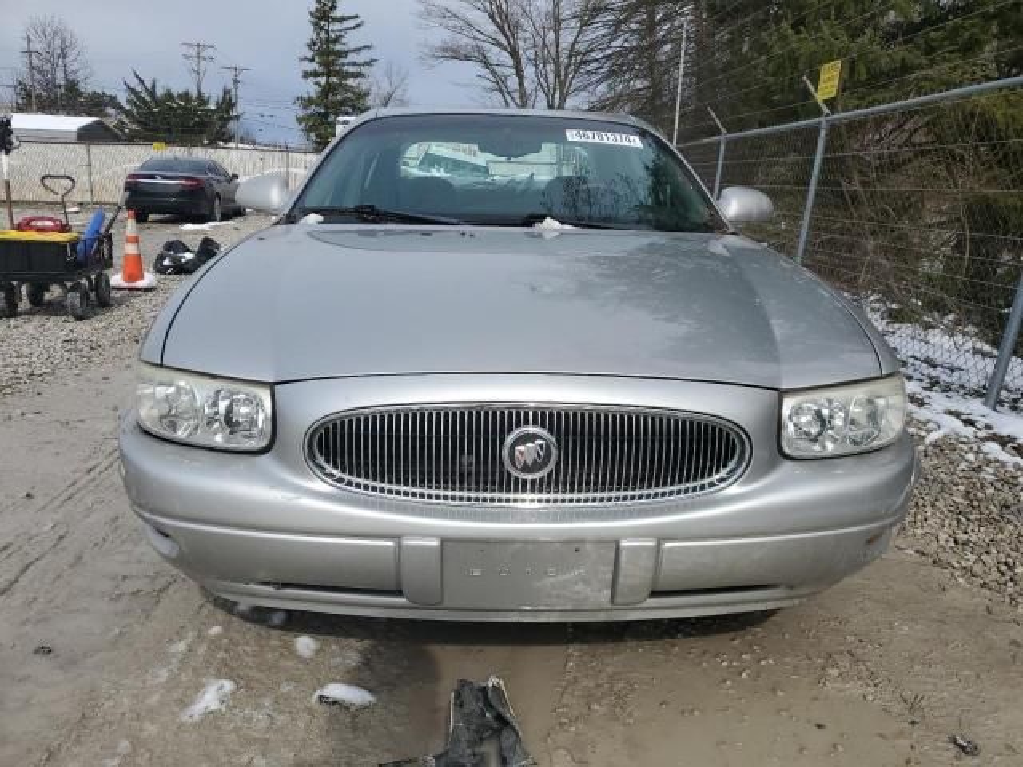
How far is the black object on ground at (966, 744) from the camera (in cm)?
195.6
